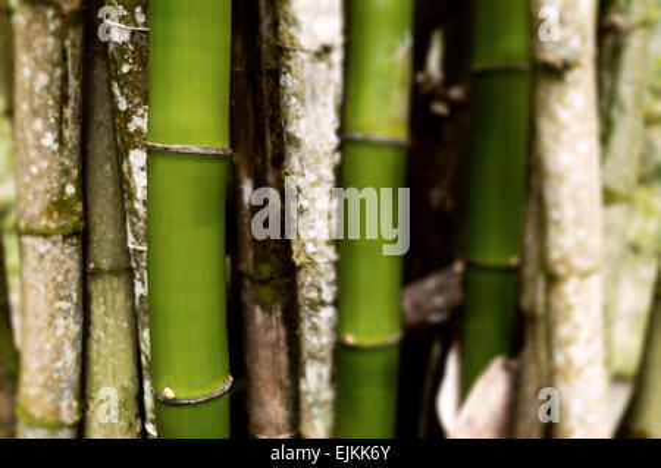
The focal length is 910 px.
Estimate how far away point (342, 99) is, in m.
1.091
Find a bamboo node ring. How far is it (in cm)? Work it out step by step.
Position in the image: (190, 150)
Endpoints: (146, 145), (232, 153)
Size in the image = sqrt((232 - 146)^2 + (153 - 145)^2) = 86 px
True size ≈ 9.0 cm
Distance = focal length * true size / size in the image = 910 * 9.0 / 86 = 95.2 cm
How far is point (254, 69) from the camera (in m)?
1.010
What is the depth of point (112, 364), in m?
1.067
